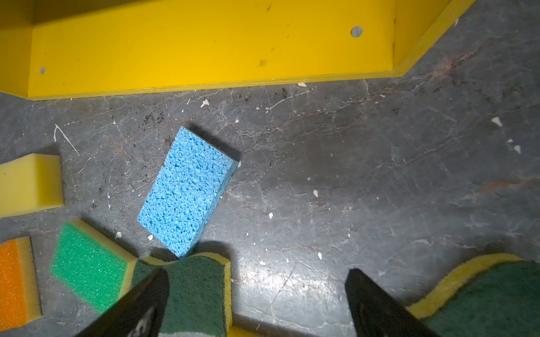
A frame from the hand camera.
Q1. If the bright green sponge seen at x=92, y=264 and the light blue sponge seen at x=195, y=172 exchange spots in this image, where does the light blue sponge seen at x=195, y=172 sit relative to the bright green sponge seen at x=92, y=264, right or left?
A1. left

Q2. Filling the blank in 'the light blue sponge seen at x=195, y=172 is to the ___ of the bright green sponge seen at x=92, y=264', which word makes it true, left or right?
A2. right

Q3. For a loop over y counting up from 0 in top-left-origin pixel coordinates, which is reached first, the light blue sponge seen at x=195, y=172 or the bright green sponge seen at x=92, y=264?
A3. the light blue sponge

